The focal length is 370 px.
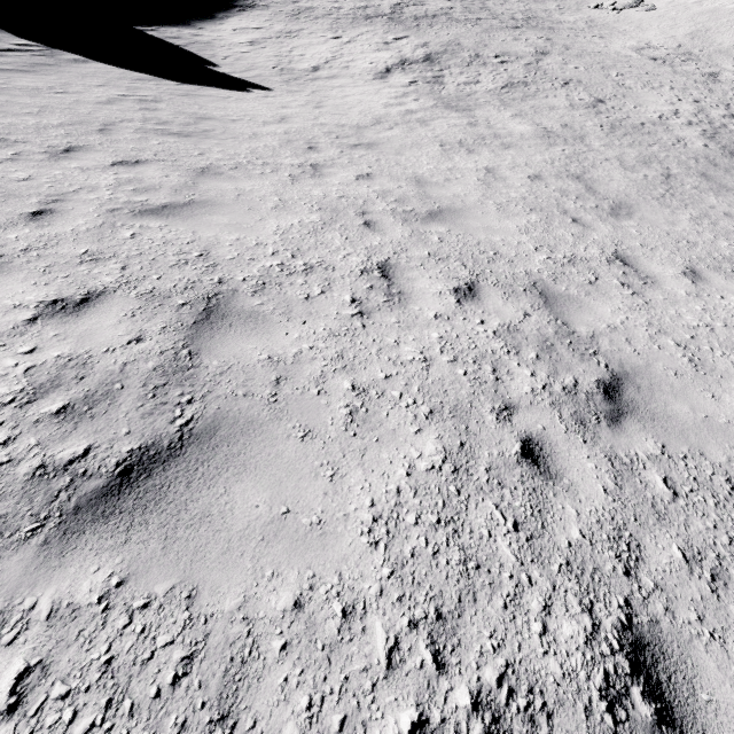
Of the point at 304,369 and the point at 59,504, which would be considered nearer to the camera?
the point at 59,504

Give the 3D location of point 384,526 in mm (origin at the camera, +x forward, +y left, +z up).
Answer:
(2326, -113, -1014)

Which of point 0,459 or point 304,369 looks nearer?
point 0,459

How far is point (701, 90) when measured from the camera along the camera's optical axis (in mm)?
17812

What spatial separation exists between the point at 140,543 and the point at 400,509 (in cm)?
152

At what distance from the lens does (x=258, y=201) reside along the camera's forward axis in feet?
19.0

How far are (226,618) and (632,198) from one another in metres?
10.3

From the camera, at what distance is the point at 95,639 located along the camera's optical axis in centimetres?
168

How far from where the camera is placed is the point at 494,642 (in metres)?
1.96

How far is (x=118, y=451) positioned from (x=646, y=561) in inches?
139

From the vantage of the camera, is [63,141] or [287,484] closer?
[287,484]

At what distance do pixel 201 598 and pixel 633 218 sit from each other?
918 centimetres

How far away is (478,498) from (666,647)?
1.24 m

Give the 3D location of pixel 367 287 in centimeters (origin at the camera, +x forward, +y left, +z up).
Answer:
(436, -1, 95)

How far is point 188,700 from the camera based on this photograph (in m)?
1.60

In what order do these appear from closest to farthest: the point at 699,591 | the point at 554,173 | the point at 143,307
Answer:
the point at 699,591, the point at 143,307, the point at 554,173

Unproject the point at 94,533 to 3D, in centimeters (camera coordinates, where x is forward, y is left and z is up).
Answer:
(199, 148, -90)

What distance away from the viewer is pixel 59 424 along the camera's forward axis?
2.40 m

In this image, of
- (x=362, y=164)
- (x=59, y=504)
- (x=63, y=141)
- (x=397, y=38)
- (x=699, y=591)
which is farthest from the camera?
(x=397, y=38)

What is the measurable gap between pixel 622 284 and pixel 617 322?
1095 millimetres

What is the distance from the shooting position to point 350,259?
4.78 m

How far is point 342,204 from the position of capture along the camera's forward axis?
6102mm

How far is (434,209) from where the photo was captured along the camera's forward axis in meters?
6.58
